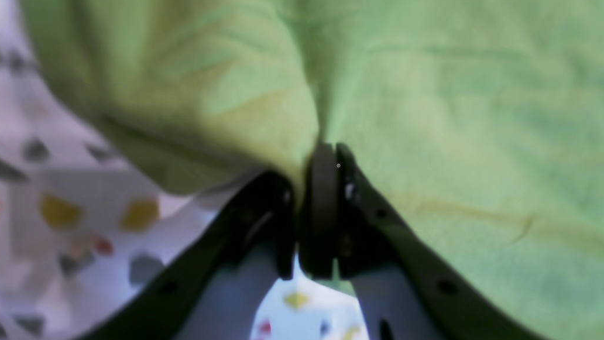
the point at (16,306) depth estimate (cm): 11.2
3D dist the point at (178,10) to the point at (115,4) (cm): 1.8
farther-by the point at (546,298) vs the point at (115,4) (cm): 5.3
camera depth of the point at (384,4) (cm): 11.7
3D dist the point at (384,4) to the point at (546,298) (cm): 16.1
